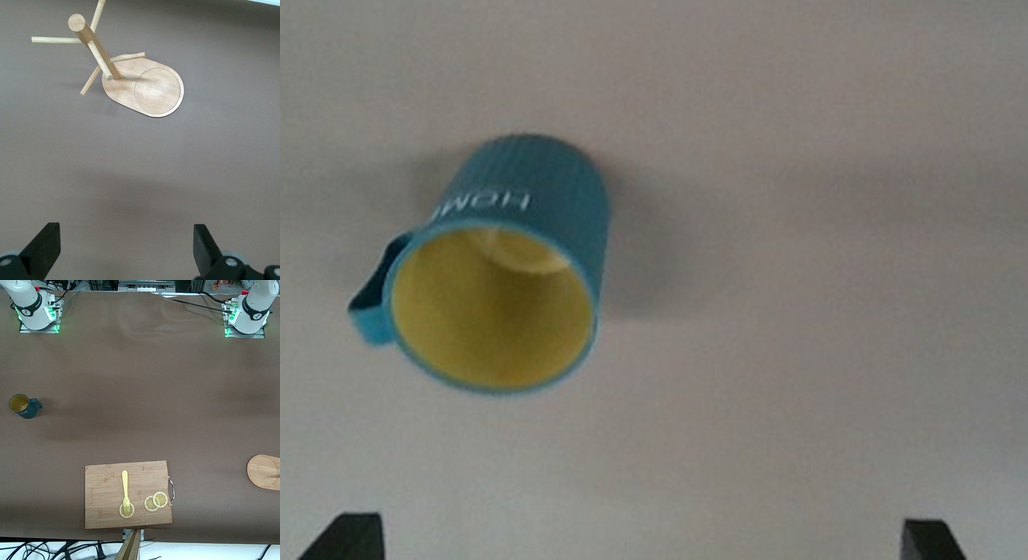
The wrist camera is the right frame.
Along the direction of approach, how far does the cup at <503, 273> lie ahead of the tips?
0.275 m forward.

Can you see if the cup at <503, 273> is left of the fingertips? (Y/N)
Y

